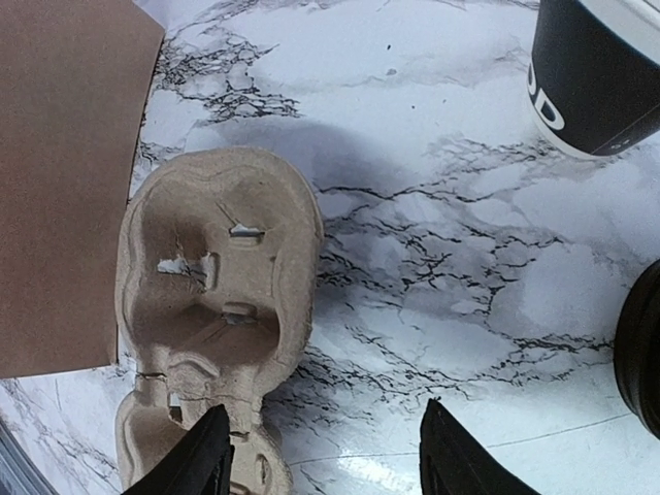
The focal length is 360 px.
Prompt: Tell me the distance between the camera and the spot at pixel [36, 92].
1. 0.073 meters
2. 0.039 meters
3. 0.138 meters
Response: 3

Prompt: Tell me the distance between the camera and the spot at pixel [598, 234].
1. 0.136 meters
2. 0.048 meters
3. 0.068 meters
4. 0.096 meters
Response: 1

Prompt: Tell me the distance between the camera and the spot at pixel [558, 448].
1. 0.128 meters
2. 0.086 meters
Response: 1

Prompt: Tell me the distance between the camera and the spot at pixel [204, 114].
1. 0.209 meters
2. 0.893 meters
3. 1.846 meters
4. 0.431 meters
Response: 1

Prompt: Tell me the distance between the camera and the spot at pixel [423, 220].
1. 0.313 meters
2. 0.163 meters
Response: 2

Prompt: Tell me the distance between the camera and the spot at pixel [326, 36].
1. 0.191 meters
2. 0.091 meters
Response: 1

